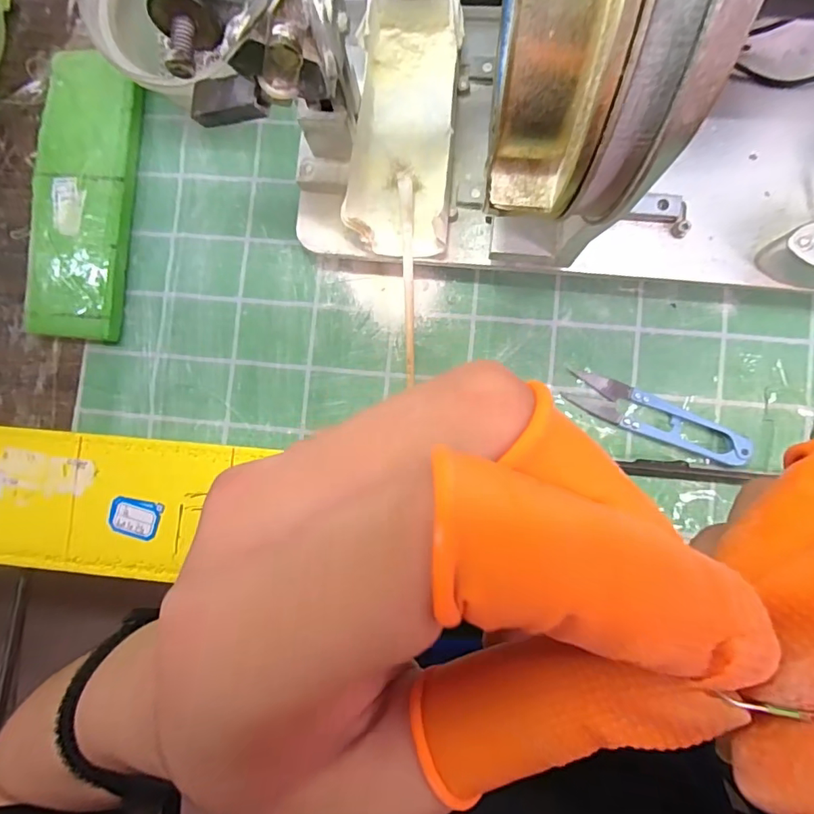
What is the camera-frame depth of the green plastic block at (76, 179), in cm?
29.7
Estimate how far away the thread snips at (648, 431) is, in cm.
27.2
